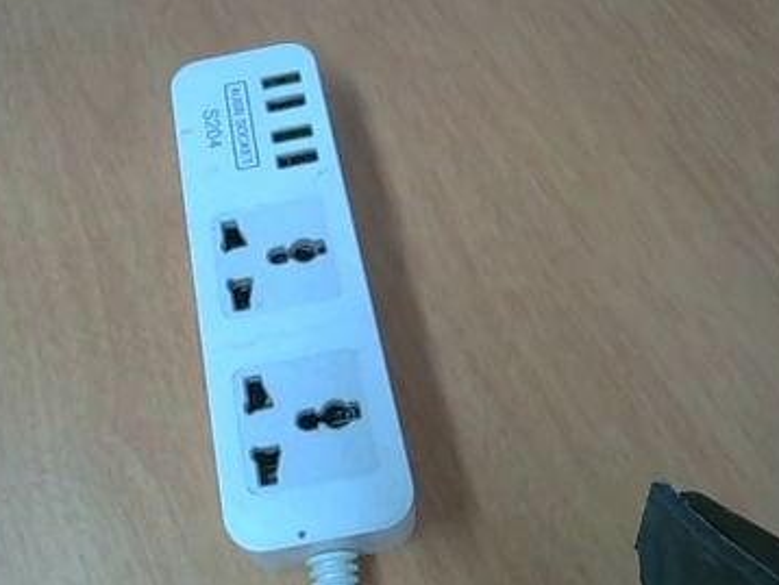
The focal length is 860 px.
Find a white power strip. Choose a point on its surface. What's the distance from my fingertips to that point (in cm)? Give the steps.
Where the fingertips would meet: pixel (284, 538), depth ≈ 9.5 cm
White power strip: pixel (286, 318), depth ≈ 23.9 cm
Forward = object depth - fingertip depth = 23.9 - 9.5 = 14.4 cm
Right of the fingertips ≈ 0.1 cm
Down from the fingertips ≈ -1.1 cm
Straight-line distance = sqrt(forward^2 + right^2 + down^2) = sqrt(14.4^2 + 0.1^2 + (-1.1)^2) = 14.4 cm
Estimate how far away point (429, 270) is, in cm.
27.3
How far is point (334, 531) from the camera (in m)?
0.209
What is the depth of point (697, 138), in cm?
28.3
